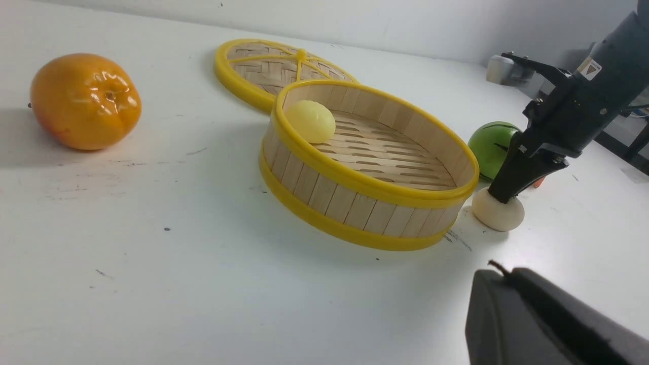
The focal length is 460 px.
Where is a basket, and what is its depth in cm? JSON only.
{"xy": [379, 184], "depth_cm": 38.0}
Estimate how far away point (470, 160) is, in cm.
47.9
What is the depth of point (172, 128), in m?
0.475
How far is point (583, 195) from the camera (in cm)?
67.7
